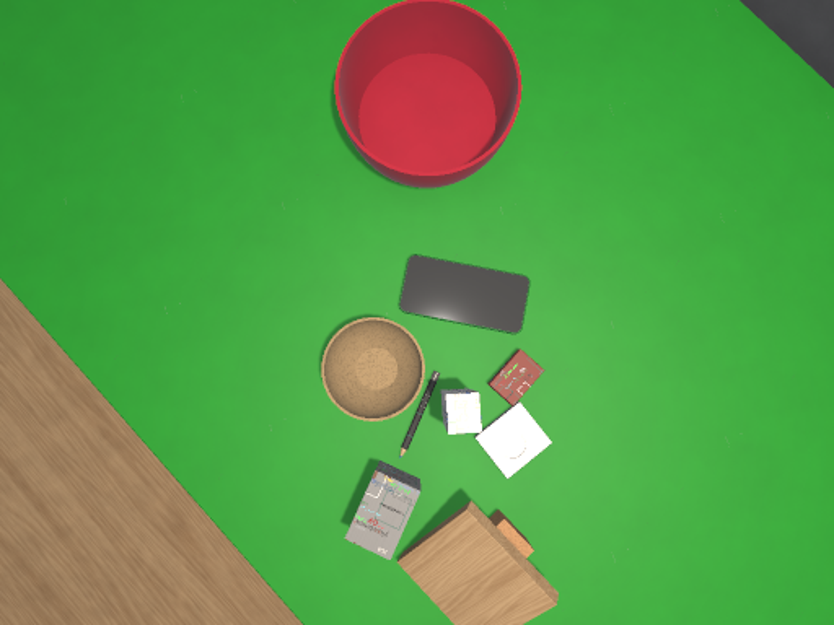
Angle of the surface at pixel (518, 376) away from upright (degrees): 90
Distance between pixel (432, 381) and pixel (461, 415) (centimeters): 12.7
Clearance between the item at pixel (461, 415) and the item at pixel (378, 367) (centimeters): 2.5
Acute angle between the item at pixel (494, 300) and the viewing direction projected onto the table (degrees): 77
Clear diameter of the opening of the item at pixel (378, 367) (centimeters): 11.3
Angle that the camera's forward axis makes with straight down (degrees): 6
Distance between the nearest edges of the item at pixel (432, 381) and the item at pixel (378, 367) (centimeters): 2.4
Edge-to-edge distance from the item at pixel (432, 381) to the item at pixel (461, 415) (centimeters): 0.9
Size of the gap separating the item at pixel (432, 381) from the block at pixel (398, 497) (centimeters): 1.3
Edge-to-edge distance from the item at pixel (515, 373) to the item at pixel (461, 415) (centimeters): 2.4
